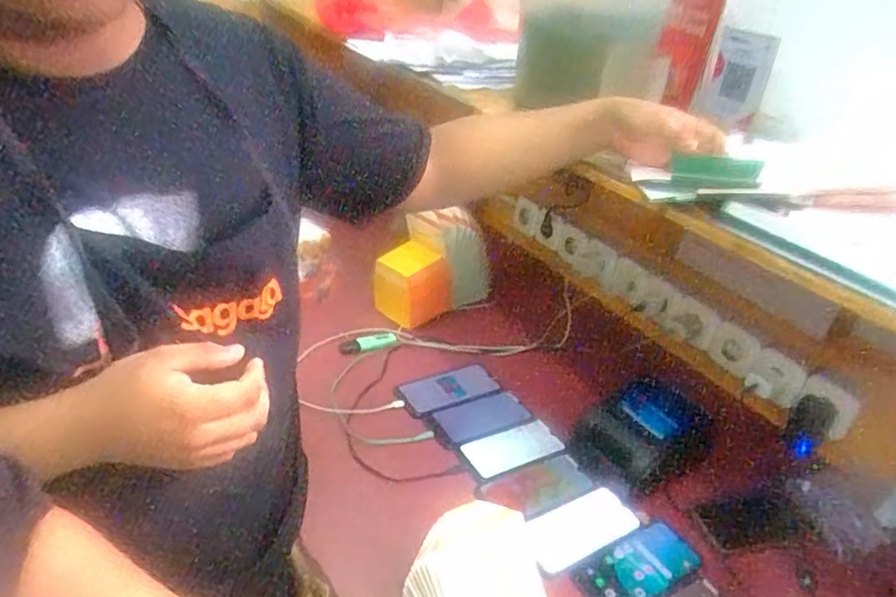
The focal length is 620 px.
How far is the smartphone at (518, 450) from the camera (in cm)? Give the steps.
Opposite edges: (468, 466), (556, 435)
Physical size across the line of sight ≈ 13.9 cm
Apparent size = √((556 - 468)² + (466 - 435)²) = 93 px
Distance from the camera = focal length · physical size / apparent size = 620 · 13.9 / 93 = 92.7 cm
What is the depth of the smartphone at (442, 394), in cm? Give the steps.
Opposite edges: (404, 403), (490, 374)
Physical size across the line of sight ≈ 15.0 cm
Apparent size = √((490 - 404)² + (403 - 374)²) = 91 px
Distance from the camera = focal length · physical size / apparent size = 620 · 15.0 / 91 = 102.2 cm
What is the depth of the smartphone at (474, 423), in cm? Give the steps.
Opposite edges: (436, 435), (522, 405)
Physical size across the line of sight ≈ 14.4 cm
Apparent size = √((522 - 436)² + (435 - 405)²) = 91 px
Distance from the camera = focal length · physical size / apparent size = 620 · 14.4 / 91 = 98.1 cm
